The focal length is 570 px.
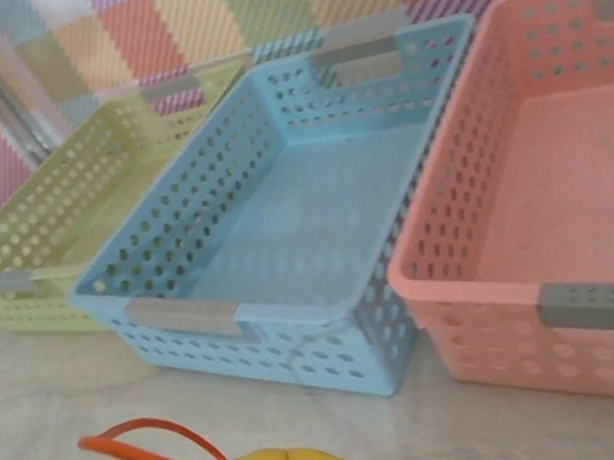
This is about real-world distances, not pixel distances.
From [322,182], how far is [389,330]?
0.221 metres

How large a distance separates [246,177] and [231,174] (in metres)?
0.021

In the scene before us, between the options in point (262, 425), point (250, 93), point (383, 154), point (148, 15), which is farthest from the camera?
point (148, 15)

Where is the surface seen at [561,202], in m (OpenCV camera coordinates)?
(0.157, -0.017, 0.362)

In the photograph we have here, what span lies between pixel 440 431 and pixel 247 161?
311 millimetres

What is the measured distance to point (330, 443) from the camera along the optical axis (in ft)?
0.976

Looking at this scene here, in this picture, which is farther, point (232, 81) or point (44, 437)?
point (232, 81)

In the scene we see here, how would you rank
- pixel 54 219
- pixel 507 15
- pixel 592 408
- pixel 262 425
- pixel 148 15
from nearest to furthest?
pixel 592 408
pixel 262 425
pixel 507 15
pixel 54 219
pixel 148 15

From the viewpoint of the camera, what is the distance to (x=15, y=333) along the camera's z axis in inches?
20.33

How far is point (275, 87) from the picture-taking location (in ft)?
1.737

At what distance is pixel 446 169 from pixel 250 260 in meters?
0.183

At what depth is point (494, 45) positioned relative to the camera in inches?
16.30

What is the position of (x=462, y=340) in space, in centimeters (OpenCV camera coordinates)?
(7.1, 5.1, 26.4)

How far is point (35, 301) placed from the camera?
0.444 meters

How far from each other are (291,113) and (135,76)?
0.862 ft

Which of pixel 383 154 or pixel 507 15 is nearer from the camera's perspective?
pixel 507 15

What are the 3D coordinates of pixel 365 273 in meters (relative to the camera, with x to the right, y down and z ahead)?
(0.026, 0.020, 0.261)

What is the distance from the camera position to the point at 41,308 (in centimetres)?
45.2

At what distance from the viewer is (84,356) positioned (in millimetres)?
443

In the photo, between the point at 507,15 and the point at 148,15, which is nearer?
the point at 507,15

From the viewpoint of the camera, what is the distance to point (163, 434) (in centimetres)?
34.8

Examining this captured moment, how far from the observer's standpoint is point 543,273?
325 millimetres

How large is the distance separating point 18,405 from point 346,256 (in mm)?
283
